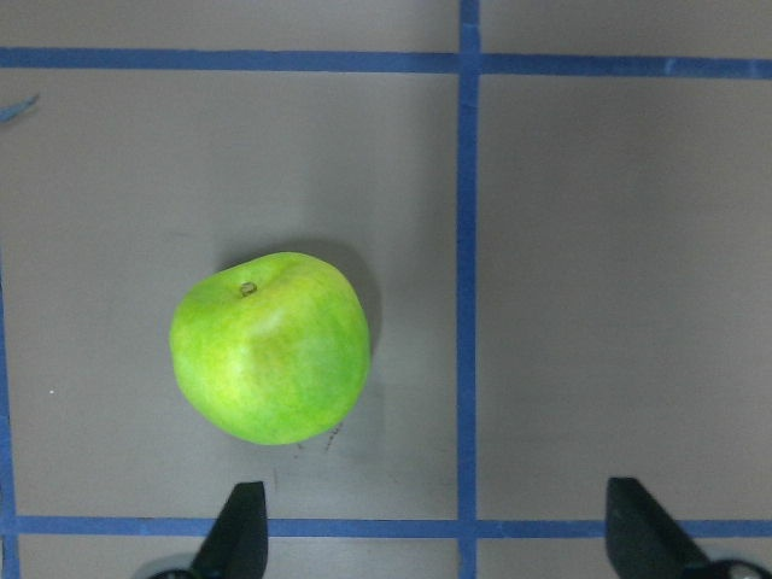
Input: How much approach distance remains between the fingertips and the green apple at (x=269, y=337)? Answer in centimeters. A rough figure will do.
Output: 6cm
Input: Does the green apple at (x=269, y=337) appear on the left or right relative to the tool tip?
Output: left
